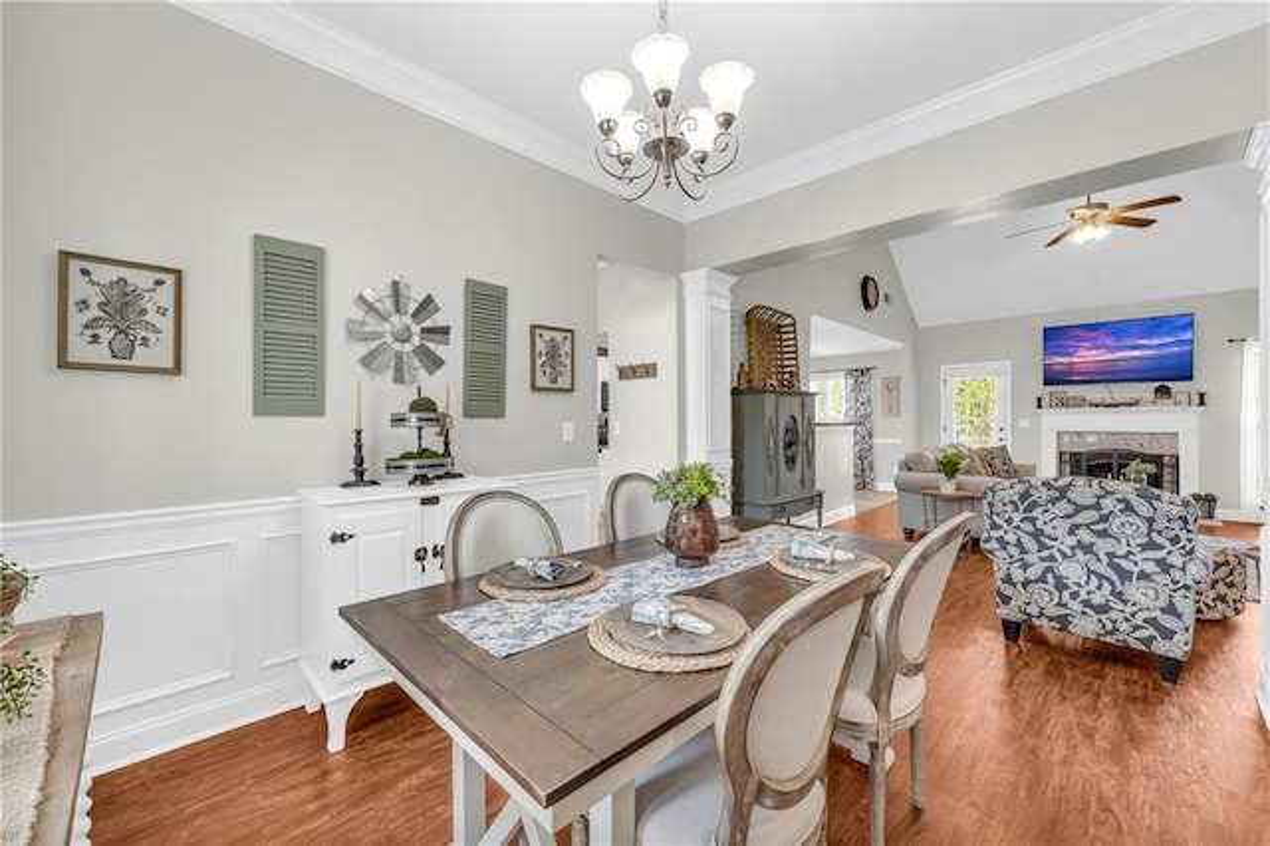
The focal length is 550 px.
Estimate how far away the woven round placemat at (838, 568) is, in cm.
177.9
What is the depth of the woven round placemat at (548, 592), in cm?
159.1
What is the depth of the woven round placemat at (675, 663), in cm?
116.7
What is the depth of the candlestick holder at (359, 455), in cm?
241.0
